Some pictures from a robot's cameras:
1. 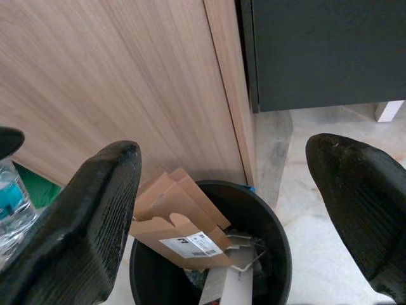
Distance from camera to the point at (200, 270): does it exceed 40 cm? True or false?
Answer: true
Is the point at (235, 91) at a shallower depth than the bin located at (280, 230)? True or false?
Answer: true
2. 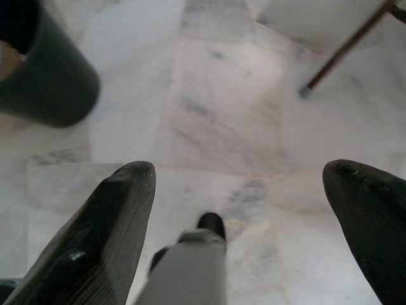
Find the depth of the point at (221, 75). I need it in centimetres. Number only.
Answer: 71.7
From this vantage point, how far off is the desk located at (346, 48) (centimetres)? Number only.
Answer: 63.0
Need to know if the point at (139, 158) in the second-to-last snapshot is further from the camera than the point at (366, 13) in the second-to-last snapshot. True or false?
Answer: false
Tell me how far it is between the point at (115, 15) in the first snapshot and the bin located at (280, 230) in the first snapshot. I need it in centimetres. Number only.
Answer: 41.4
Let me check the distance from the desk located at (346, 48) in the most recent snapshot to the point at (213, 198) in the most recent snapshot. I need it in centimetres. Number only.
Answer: 49.6
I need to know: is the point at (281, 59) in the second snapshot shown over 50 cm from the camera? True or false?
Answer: true
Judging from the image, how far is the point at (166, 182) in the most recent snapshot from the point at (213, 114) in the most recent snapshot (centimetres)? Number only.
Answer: 22.0
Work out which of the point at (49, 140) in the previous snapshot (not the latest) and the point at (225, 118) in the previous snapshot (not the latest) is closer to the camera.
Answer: point at (225, 118) in the previous snapshot (not the latest)
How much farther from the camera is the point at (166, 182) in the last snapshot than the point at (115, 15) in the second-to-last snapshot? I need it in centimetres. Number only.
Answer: 40.4
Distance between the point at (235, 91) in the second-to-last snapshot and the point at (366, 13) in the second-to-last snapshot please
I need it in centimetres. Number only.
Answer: 26.3
